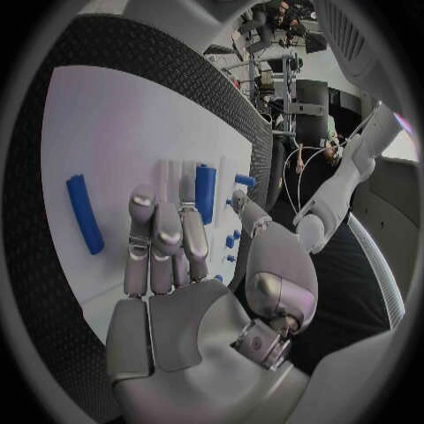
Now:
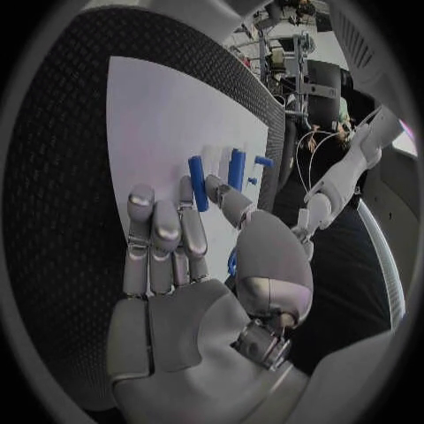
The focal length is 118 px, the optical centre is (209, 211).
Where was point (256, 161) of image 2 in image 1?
[236, 180]
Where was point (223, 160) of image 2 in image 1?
[192, 178]
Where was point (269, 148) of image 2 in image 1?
[255, 167]
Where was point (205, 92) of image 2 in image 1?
[167, 96]
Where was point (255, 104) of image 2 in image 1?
[237, 117]
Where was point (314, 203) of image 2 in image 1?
[304, 225]
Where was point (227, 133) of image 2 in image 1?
[197, 146]
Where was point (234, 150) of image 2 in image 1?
[203, 166]
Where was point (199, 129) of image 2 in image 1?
[156, 140]
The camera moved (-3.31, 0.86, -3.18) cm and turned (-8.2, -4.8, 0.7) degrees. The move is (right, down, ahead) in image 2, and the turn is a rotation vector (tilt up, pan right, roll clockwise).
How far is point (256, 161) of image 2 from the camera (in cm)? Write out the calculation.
Match in image 1: (236, 180)
Lens distortion: too large to triangulate
Depth by eye ≈ 25.5 cm
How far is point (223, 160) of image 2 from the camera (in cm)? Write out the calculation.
Match in image 1: (192, 178)
Lens distortion: too large to triangulate
Depth by eye ≈ 17.8 cm
